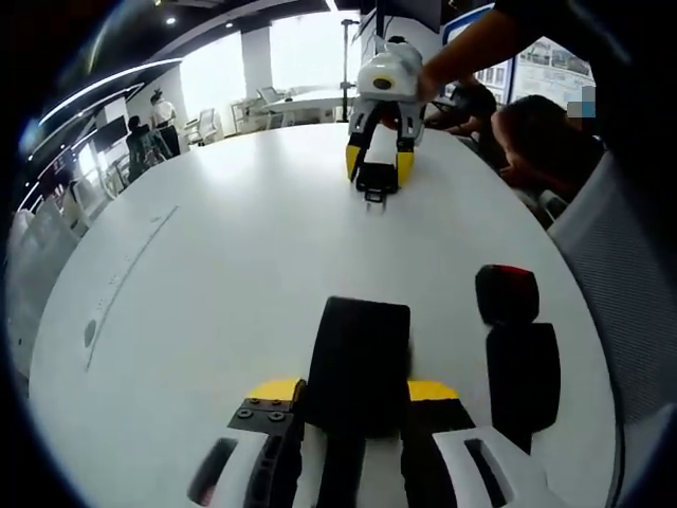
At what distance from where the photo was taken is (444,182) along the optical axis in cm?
29.2

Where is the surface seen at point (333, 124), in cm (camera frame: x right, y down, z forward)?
(-4.6, -42.2, 55.1)

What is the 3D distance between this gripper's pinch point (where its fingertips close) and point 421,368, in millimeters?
44

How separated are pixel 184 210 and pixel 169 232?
54mm

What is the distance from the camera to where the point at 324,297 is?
0.545 ft

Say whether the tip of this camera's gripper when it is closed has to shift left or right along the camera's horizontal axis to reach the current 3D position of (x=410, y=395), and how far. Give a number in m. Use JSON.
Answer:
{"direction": "right", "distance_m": 0.023}

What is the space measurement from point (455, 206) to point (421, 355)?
19.4 centimetres

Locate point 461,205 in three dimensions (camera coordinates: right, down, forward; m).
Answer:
(0.142, -0.081, 0.251)

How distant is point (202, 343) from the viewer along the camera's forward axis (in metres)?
0.139

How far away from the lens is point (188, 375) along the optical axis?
0.396ft

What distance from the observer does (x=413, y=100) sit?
0.223m

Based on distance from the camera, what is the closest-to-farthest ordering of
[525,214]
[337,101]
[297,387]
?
1. [297,387]
2. [525,214]
3. [337,101]

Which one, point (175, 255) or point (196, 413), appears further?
point (175, 255)

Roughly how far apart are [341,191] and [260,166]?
188mm

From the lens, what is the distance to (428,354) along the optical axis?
0.441 ft

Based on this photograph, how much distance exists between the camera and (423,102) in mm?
235

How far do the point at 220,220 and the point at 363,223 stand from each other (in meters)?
0.175

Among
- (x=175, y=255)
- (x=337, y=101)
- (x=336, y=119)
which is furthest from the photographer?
(x=336, y=119)

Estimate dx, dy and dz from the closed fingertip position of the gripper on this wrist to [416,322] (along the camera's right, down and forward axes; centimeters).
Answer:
(4.3, -2.2, 3.5)

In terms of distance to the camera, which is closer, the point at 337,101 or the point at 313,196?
the point at 313,196

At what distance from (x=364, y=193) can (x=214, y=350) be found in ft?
0.749

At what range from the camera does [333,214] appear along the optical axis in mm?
236

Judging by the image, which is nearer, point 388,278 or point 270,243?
point 388,278

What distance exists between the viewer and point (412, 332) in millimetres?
145

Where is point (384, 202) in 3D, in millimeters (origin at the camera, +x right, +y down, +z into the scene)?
(41, -78, 250)

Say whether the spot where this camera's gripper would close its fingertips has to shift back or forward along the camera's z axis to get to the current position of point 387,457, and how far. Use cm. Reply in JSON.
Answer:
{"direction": "back", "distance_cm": 2.4}

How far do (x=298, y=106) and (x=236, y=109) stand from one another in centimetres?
278.3
